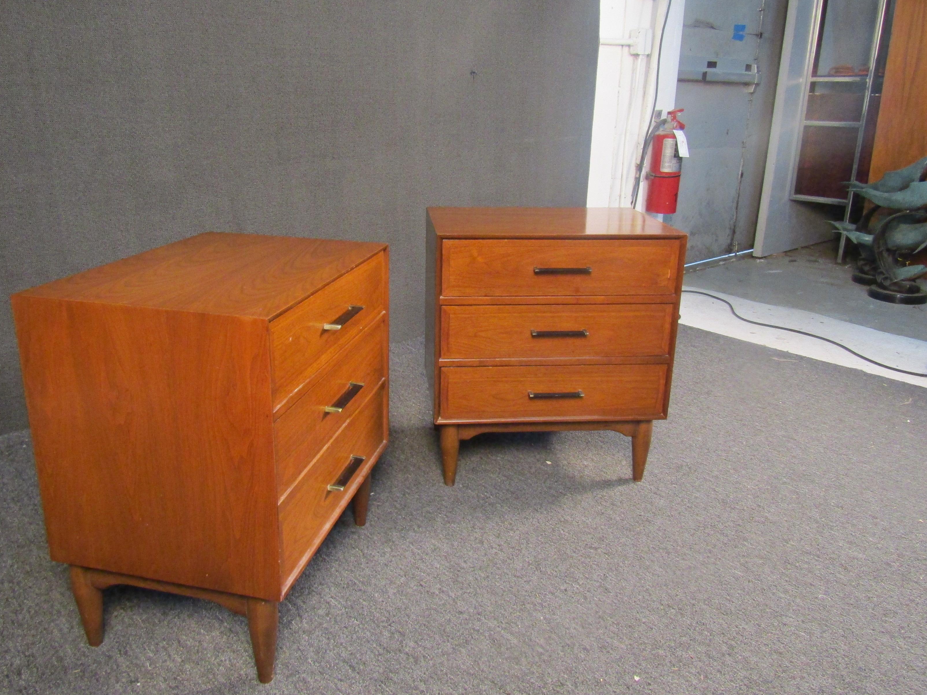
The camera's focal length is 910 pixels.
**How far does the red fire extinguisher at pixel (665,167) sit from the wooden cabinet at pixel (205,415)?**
around 2.37 m

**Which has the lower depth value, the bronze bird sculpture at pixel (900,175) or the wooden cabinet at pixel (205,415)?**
the wooden cabinet

